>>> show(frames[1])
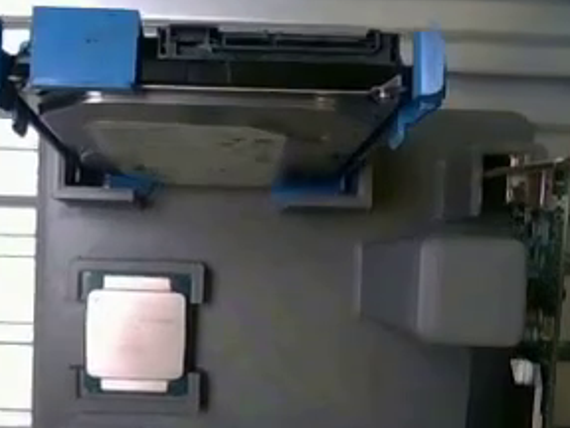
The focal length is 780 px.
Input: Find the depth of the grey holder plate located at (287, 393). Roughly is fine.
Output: 342 millimetres.
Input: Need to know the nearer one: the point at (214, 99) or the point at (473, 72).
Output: The point at (214, 99).
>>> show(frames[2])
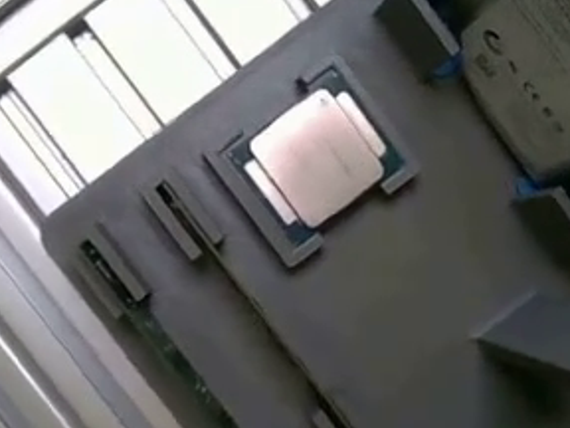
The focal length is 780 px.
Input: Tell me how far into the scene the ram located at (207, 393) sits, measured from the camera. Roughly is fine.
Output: 307 millimetres.
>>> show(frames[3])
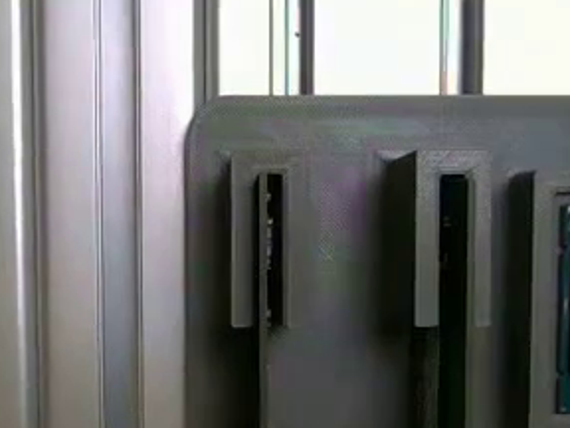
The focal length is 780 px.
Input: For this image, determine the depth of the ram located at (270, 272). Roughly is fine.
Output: 160 millimetres.
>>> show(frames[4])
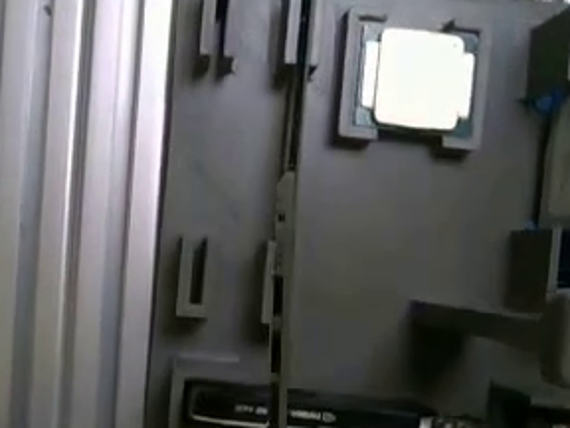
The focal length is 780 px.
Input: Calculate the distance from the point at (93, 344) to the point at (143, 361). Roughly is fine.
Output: 24 millimetres.
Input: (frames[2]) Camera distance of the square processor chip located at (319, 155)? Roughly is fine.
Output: 307 millimetres.
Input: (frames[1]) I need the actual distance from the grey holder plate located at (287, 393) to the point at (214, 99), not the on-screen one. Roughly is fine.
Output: 178 millimetres.
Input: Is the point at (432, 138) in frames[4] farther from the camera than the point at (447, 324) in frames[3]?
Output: Yes.
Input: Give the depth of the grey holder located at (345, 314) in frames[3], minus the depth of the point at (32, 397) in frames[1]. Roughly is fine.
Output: -156 millimetres.
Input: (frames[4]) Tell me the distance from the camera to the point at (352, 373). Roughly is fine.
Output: 356 millimetres.
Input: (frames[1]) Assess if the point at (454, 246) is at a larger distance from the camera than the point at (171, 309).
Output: No.
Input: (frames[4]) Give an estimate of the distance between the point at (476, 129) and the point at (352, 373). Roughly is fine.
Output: 122 millimetres.
